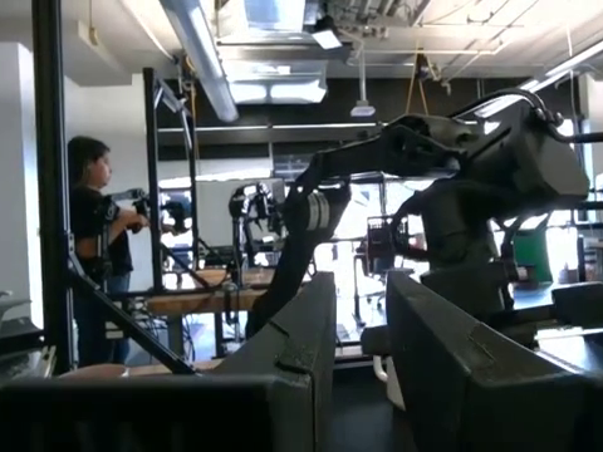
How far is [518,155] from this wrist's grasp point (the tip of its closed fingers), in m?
0.215

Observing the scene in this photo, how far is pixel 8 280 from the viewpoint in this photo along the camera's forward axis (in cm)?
299.1

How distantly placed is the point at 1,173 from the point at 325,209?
3.283 meters

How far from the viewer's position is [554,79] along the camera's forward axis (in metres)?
4.240

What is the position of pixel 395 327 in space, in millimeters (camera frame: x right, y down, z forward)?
(21, 23, 92)

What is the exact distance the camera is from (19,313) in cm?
135.3

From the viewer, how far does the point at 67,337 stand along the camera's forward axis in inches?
23.42

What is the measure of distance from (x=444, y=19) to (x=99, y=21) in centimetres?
286.6

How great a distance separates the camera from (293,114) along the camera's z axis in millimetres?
4609

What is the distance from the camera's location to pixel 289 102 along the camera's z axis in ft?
15.110

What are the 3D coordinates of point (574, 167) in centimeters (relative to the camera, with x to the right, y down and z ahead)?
(19.1, -4.1, 27.0)

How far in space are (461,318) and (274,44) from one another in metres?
4.018

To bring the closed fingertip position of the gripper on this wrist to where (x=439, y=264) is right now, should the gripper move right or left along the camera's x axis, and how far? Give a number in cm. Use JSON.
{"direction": "right", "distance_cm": 8.7}

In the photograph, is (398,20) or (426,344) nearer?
(426,344)

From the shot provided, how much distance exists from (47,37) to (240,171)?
392.1 cm

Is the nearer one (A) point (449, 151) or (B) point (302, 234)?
(A) point (449, 151)

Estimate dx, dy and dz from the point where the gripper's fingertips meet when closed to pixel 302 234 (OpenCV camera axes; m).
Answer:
(-0.017, -0.007, 0.505)

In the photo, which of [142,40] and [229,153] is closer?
[142,40]

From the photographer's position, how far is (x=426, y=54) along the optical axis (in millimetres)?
4146

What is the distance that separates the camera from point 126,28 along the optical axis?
3.342 meters

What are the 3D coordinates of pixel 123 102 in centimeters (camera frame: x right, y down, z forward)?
(-165.0, -115.5, 393.0)

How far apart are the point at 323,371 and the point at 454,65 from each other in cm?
497.5

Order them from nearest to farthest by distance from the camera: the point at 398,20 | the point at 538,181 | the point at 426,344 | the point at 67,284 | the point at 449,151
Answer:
the point at 426,344
the point at 538,181
the point at 449,151
the point at 67,284
the point at 398,20

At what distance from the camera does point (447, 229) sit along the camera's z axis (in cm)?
31.7

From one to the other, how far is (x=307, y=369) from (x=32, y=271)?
3.510 m

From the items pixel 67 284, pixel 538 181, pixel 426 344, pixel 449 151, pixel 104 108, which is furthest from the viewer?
pixel 104 108

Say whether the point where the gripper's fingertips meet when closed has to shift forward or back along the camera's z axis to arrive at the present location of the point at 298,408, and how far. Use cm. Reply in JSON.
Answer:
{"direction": "back", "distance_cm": 5.4}
